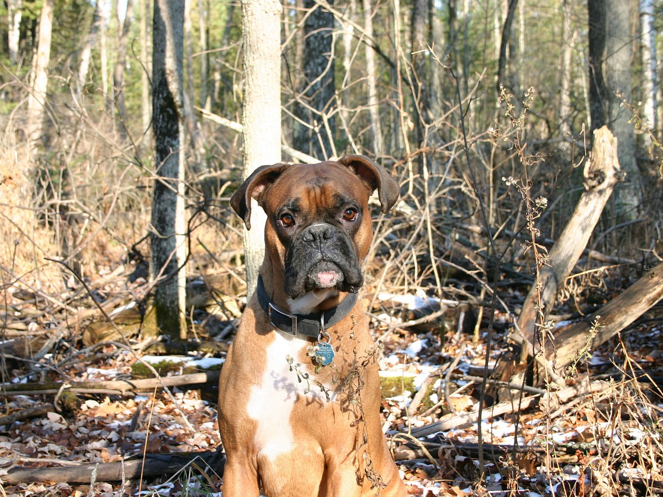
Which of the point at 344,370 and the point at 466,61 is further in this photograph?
the point at 466,61

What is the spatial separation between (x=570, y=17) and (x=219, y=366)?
501 inches

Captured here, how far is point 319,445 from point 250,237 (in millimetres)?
2188

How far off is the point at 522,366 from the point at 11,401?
4.05 meters

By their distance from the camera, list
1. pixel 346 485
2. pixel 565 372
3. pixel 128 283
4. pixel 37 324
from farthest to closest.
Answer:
pixel 128 283, pixel 37 324, pixel 565 372, pixel 346 485

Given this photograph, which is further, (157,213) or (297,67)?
(297,67)

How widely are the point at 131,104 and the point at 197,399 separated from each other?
110 ft

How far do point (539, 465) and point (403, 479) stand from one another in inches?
32.6

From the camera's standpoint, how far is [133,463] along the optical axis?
13.0ft

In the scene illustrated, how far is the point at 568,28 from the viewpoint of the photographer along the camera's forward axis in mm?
19238

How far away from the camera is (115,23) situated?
47.9 meters

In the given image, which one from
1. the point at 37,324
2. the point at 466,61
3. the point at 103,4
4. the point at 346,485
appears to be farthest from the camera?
the point at 103,4

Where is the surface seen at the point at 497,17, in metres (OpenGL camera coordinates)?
(7.92, 11.02, -31.26)

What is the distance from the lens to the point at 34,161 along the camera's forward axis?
32.2 ft

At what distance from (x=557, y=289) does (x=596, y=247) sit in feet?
10.0

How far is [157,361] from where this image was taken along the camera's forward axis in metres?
5.86

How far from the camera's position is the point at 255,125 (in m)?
4.83

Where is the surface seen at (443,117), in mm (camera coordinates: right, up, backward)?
(1094, 1278, -6398)

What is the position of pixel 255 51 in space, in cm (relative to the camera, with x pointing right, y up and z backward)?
(-56, 145, -479)

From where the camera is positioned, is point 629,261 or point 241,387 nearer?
point 241,387

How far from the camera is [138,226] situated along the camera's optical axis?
9756 millimetres

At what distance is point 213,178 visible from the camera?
10931mm

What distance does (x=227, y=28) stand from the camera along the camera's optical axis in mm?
28367
